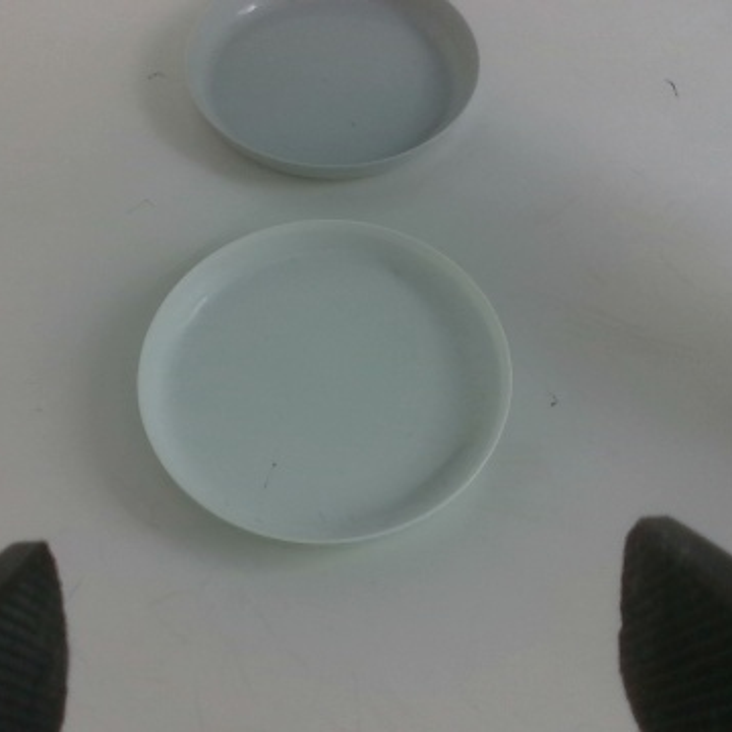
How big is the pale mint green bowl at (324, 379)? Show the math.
Actual span ≈ 19.3 cm
Edges: (137, 382), (511, 382)
Apparent span = 511 - 137 = 374 px
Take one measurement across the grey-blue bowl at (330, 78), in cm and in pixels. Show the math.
Actual span ≈ 18.8 cm
Edges: (190, 89), (474, 89)
Apparent span = 474 - 190 = 284 px
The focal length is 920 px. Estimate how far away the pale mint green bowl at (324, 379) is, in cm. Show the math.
Distance = focal length × actual span / apparent span = 920 × 19.3 / 374 = 47.5 cm
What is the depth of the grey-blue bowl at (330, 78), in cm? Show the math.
Distance = focal length × actual span / apparent span = 920 × 18.8 / 284 = 60.9 cm
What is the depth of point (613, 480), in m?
0.455
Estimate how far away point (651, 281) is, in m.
0.522
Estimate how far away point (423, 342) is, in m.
0.502
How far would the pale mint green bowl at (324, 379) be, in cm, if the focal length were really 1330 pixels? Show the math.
Distance = focal length × actual span / apparent span = 1330 × 19.3 / 374 = 68.6 cm
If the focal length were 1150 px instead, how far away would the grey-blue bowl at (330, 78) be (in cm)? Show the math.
Distance = focal length × actual span / apparent span = 1150 × 18.8 / 284 = 76.1 cm
